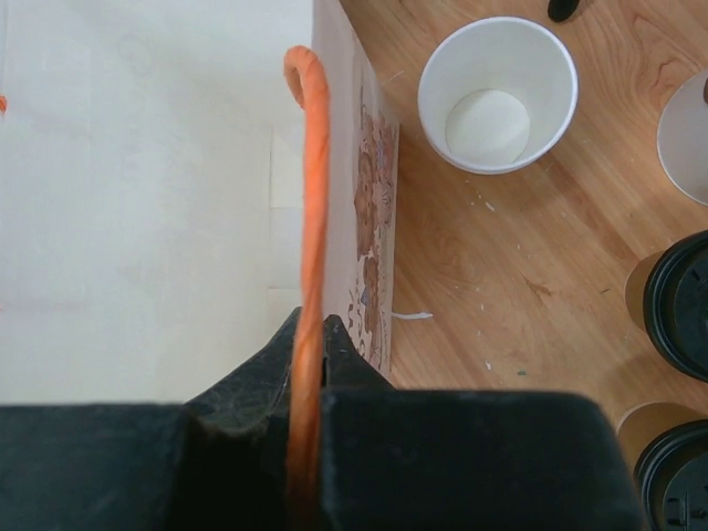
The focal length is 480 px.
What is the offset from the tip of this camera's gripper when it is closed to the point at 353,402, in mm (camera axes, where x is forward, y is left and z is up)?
(-115, -12, 7)

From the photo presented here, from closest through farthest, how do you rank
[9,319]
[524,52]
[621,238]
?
[9,319] < [524,52] < [621,238]

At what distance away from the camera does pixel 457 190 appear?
38.3cm

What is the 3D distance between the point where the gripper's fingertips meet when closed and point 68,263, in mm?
115

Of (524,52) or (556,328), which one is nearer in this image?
(524,52)

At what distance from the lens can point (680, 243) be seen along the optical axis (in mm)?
272

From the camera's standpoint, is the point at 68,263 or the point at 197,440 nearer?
the point at 197,440

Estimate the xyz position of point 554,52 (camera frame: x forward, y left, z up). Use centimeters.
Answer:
(27.1, -11.3, 12.1)

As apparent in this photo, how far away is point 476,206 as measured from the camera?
380mm

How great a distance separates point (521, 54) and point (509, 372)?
0.23 meters

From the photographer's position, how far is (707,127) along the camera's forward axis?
0.931 feet

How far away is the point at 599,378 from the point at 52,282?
0.36 meters

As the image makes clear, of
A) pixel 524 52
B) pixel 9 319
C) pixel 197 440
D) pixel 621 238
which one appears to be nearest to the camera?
pixel 197 440

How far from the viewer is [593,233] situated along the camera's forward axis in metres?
0.36

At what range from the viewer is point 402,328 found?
1.296 feet

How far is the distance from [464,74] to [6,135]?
0.867 ft

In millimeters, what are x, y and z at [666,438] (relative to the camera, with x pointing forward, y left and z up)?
(275, -178, -99)

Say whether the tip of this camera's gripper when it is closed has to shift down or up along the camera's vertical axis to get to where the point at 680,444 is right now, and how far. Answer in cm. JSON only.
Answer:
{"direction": "down", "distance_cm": 8.2}

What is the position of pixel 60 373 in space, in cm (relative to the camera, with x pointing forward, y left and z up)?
(18.6, 11.8, -4.3)

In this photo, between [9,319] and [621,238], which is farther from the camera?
[621,238]

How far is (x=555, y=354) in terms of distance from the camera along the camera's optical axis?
0.37 meters

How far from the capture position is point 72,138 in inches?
7.43

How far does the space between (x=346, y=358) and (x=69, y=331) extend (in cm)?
14.5

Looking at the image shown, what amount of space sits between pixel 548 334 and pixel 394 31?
27.3 centimetres

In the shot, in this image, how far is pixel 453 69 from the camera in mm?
304

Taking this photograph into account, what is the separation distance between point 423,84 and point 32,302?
0.23 m

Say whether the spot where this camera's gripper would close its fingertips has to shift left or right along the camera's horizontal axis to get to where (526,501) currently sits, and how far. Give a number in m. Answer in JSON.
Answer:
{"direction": "right", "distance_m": 0.023}
